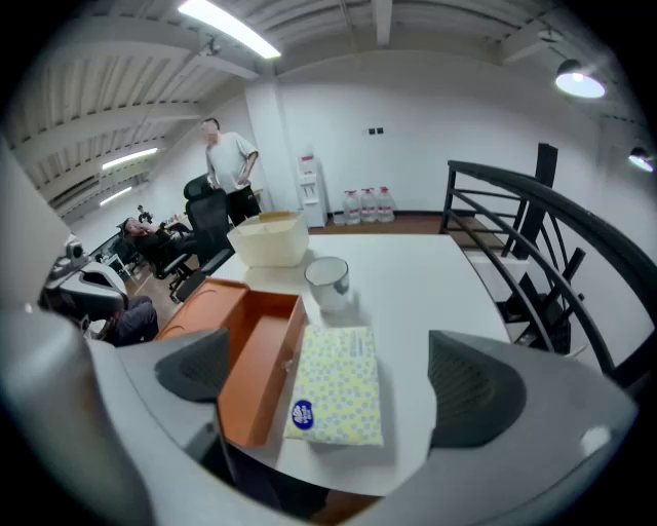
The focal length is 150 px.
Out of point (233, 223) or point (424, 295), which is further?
point (233, 223)

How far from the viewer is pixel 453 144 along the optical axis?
1.330 meters

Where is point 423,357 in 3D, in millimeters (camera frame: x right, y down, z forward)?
(140, 143, 186)

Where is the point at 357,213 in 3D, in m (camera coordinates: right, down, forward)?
(0.405, -0.649, 2.070)

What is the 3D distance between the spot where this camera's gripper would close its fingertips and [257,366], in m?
0.181

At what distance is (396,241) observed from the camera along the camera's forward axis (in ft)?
1.432

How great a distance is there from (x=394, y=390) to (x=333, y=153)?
2.350 m

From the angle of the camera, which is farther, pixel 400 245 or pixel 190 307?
pixel 400 245

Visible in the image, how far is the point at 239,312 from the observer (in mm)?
257

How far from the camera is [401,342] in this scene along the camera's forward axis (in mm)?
213

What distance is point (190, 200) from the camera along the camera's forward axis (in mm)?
917

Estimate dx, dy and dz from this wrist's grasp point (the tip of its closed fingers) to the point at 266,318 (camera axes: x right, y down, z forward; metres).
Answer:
(-0.113, 0.061, 0.172)

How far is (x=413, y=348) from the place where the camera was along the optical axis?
7.90 inches

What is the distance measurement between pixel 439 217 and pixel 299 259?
233.7 centimetres

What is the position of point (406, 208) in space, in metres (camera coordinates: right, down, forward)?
(1.108, -0.745, 2.018)

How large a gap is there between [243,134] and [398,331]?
9.631 ft

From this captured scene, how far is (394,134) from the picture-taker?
1.533 meters

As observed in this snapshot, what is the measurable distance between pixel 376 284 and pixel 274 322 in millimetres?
220

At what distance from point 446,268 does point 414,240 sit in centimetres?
13.7

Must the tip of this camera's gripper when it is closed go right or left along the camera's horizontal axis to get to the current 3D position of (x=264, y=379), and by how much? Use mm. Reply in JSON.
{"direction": "left", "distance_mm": 86}

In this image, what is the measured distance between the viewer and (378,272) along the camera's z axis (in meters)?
0.349

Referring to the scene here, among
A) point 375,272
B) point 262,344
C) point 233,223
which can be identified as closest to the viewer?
point 262,344

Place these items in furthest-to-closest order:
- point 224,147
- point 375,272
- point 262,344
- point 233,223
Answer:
point 233,223 > point 224,147 > point 375,272 > point 262,344

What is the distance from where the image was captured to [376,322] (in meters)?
0.252

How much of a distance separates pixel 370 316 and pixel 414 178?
7.184 ft

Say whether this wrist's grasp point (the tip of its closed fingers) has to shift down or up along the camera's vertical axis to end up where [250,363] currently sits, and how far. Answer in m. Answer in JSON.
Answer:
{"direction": "down", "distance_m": 0.112}

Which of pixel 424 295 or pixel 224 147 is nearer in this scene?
pixel 424 295
